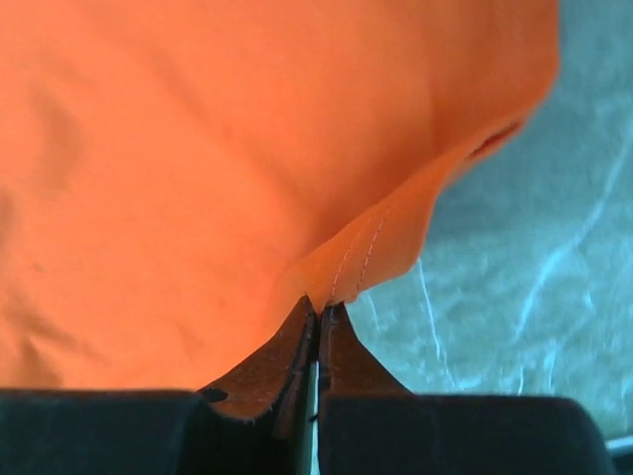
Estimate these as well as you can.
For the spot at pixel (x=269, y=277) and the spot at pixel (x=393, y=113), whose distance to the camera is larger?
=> spot at pixel (x=269, y=277)
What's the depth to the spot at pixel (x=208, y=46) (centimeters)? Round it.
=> 15
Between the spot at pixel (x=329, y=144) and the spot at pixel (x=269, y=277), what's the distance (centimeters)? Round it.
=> 6
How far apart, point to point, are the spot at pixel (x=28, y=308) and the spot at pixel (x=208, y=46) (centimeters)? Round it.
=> 12
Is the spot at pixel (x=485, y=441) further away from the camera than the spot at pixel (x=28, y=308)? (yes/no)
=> No.
